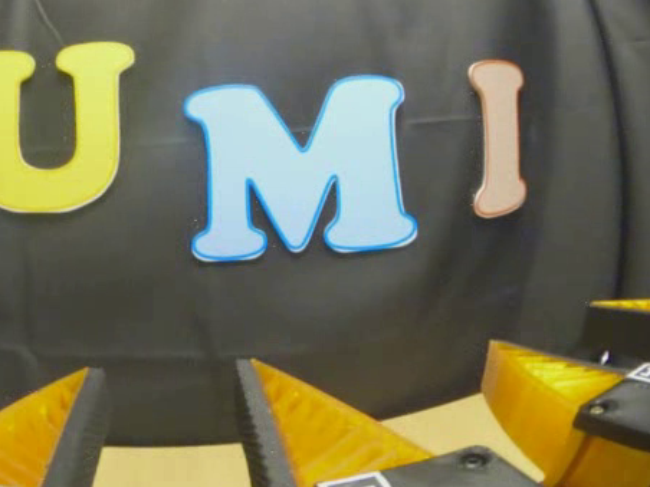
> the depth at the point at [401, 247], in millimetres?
That's 887 mm.
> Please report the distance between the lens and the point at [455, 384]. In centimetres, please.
That's 100.8 cm.
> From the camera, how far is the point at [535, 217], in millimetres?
Close to 1003 mm.
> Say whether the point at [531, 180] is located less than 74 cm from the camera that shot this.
No
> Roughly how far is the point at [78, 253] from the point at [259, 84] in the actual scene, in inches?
Roughly 18.9 in.
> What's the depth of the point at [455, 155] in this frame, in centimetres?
I'd say 89.1 cm.
